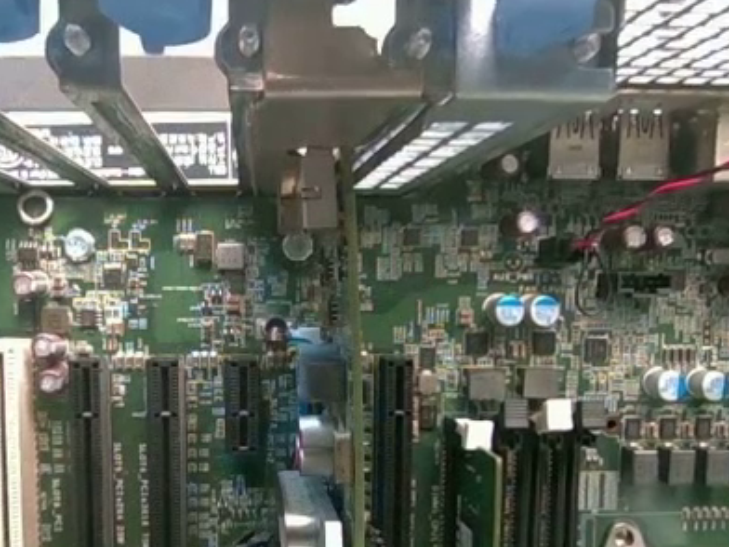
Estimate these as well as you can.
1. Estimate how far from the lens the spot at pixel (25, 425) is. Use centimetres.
The camera is 17.8 cm from the spot at pixel (25, 425).
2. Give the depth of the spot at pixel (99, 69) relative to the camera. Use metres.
0.088 m, roughly.
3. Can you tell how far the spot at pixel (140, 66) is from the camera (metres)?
Around 0.196 m.
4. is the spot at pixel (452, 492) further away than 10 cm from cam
yes
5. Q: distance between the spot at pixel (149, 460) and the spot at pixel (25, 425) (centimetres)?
Straight line: 3.4 cm.
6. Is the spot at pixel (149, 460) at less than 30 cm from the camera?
yes
